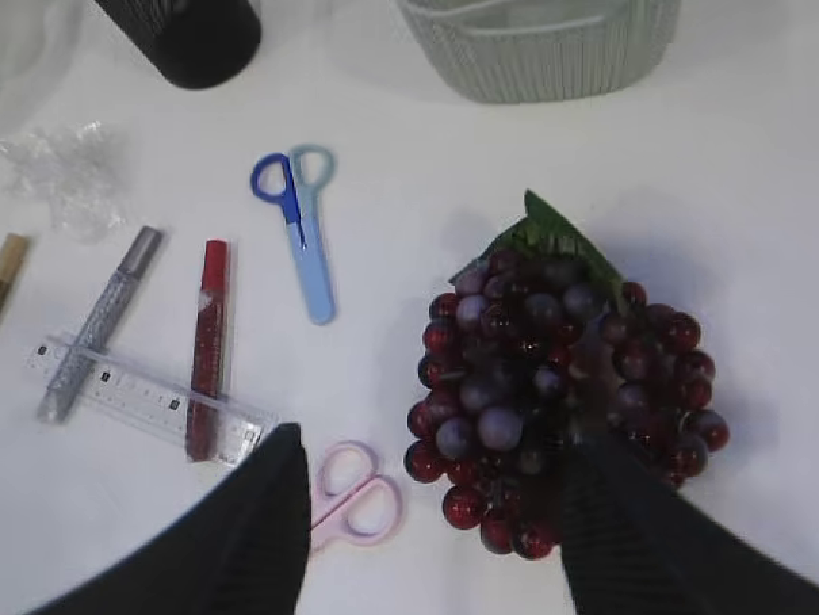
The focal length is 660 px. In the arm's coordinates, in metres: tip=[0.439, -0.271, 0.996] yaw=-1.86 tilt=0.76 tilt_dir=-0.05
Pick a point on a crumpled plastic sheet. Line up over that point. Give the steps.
Crumpled plastic sheet: pixel (65, 172)
Where the gripper would land: (514, 479)
Error right in the picture ~ -0.304 m
Error up in the picture ~ 0.216 m
Picture right, in the arm's axes = (cos(yaw), sin(yaw)) = (cos(-1.86), sin(-1.86)) = (-0.285, -0.958)
Picture up, in the arm's axes = (-sin(yaw), cos(yaw)) = (0.958, -0.285)
Move = error right * picture right + error up * picture up = -0.304 * (-0.285, -0.958) + 0.216 * (0.958, -0.285) = (0.294, 0.230) m
Target = tip + move = (0.439, -0.271) + (0.294, 0.230) = (0.733, -0.041) m
Distance to move = sqrt(0.294**2 + 0.230**2) = 0.373 m
Already lined up (within 0.02 m)? 0.373 >= 0.02, so no
